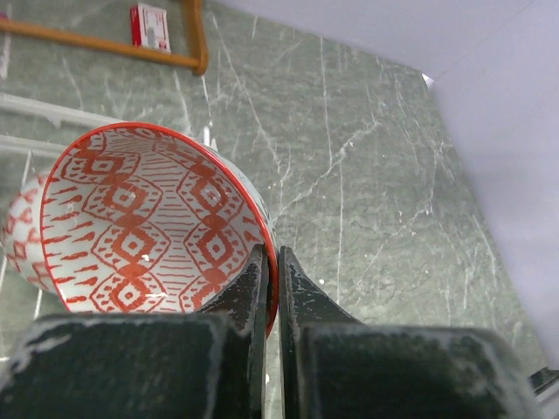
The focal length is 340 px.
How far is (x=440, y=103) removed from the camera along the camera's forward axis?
870mm

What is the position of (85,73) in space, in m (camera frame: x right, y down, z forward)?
(-0.228, -0.163, 0.400)

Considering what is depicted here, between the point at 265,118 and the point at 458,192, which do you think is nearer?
the point at 265,118

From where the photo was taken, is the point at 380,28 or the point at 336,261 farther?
the point at 380,28

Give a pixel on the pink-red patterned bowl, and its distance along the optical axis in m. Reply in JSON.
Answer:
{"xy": [140, 223], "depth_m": 0.193}

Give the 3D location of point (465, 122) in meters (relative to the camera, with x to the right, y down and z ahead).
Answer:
(0.452, -0.215, 0.817)

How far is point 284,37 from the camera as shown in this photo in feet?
2.042

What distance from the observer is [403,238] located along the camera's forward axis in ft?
1.876

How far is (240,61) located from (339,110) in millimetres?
197

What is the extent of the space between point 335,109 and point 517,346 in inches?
21.43

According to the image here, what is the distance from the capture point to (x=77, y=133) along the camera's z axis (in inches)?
14.51

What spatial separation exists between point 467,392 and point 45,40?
0.507 metres

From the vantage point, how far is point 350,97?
65.6 cm

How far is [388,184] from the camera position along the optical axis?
0.609 metres

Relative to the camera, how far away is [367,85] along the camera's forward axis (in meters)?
0.705

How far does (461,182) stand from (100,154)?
76.3 centimetres

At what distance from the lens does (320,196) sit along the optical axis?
513 millimetres

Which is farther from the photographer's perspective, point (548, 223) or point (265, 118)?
point (548, 223)
